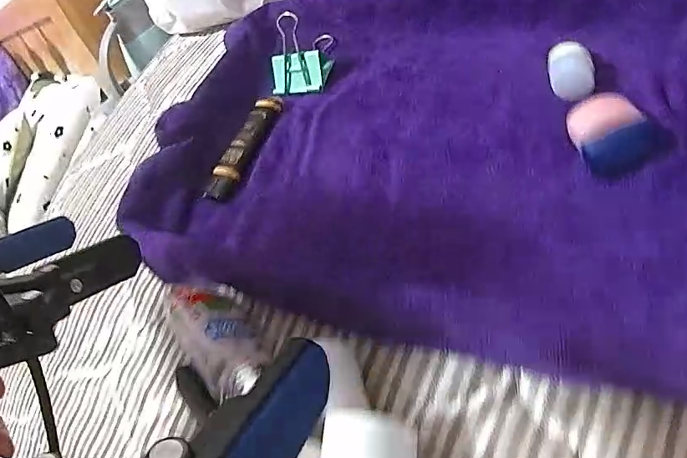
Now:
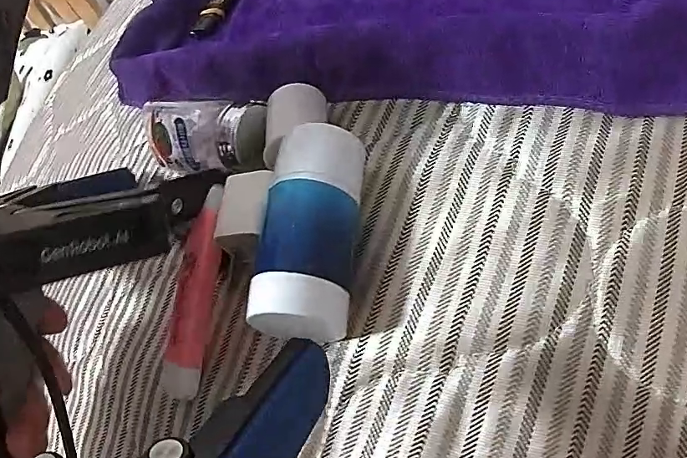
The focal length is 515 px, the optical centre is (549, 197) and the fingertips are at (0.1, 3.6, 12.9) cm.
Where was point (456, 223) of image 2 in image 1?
out of view
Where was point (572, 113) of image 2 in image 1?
[642, 404]
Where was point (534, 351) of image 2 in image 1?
out of view
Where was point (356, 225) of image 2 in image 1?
out of view
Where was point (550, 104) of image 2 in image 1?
[617, 386]
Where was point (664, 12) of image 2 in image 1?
out of view
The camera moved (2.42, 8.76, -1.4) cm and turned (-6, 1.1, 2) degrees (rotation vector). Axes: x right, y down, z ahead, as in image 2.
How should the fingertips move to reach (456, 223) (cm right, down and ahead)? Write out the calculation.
Same point in image 1: out of view, so can't triangulate
Estimated depth: about 18.5 cm
Right of the camera = (x - centre x) * depth / focal length = (456 - 549) * 18.5 / 515 = -3.3 cm
Down from the camera = (y - centre y) * depth / focal length = (223 - 197) * 18.5 / 515 = 0.9 cm
Offset = (right, down, depth) - fingertips = (-3.3, 0.9, 18.5) - (0.1, 3.6, 12.9) = (-3.4, -2.7, 5.6) cm
Between the fingers? no
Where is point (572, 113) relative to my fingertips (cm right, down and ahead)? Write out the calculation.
Same point in image 1: (642, 404)
Lens distortion: noticeable, but triangulation still works here
Without the rotation = (642, 404) rotated by (6, -1.1, -2) degrees = (635, 340)
Shift in y = 340 - 113 = 227 px
Pixels from centre = 340 - 197 = 143 px
Depth = (focal length * move down - pixels from centre * move ahead) / shift = (515 * 8.76 - 143 * (-1.4)) / 227 = (4511.4 - (-200.2)) / 227 = 4711.6 / 227 = 20.8 cm
Right of the camera = (x - centre x) * depth / focal length = (572 - 549) * 20.8 / 515 = 0.9 cm
Down from the camera = (y - centre y) * depth / focal length = (113 - 197) * 20.8 / 515 = -3.4 cm
Offset = (right, down, depth) - fingertips = (0.9, -3.4, 20.8) - (0.1, 3.6, 12.9) = (0.8, -7.0, 7.9) cm
Between the fingers? no
